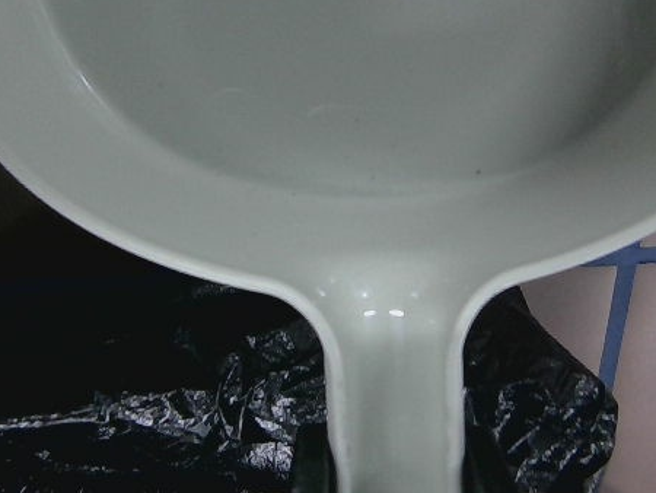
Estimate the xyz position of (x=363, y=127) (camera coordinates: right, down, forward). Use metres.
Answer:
(0.011, -0.036, 0.203)

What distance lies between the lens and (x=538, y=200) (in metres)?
0.17

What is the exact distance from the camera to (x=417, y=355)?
0.483 feet

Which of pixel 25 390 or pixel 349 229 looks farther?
pixel 25 390

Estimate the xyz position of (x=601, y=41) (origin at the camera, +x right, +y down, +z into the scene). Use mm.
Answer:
(80, -60, 194)

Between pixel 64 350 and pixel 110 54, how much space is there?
12.0cm

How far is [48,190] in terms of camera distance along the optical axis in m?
0.15

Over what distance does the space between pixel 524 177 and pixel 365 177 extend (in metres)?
0.05

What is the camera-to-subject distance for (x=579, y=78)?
0.20 meters

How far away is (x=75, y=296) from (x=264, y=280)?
0.730 feet

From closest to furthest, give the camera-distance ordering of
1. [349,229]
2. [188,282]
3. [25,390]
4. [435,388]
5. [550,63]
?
[435,388] < [349,229] < [550,63] < [25,390] < [188,282]

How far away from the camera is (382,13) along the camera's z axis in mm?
201

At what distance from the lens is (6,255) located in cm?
33.2

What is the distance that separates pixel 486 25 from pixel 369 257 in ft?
0.29

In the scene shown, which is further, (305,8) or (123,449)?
(123,449)

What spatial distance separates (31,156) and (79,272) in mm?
192

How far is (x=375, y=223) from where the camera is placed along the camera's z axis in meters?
0.18

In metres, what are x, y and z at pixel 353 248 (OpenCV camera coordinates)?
(0.006, 0.001, 0.165)

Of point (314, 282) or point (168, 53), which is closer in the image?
point (314, 282)

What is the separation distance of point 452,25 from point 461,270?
0.286ft

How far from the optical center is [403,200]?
19.5cm

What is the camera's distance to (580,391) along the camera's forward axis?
24.0 cm

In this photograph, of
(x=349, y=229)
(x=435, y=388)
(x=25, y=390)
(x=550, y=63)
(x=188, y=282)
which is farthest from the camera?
(x=188, y=282)
